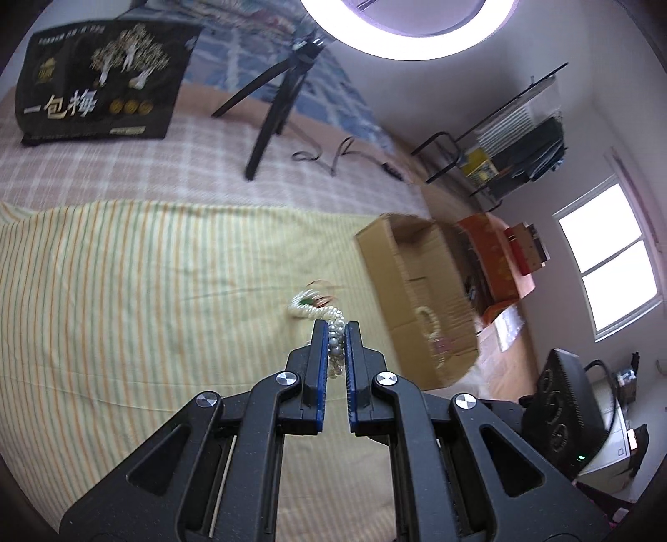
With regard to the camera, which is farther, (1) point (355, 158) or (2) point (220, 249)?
(1) point (355, 158)

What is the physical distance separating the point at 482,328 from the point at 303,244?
5.056 ft

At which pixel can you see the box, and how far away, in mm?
(375,250), 354 mm

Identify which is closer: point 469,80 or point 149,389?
point 149,389

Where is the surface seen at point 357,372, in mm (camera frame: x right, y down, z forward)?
(8, 38, 83)

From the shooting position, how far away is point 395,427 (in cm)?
6.5

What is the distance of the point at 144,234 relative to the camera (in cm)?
19.5

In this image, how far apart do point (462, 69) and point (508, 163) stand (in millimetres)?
1035

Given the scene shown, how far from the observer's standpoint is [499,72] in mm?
1333

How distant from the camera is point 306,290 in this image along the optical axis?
0.292 meters

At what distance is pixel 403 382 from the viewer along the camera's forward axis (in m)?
0.075

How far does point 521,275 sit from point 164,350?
7.053 feet

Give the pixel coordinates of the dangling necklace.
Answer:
(336, 334)

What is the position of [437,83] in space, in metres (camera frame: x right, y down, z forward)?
(0.781, -1.369, 1.491)

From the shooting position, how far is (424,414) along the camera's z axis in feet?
0.197

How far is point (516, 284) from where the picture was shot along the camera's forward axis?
140.3 centimetres

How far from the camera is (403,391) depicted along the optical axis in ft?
0.234

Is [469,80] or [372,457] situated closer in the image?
[372,457]

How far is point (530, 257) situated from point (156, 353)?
2198 millimetres
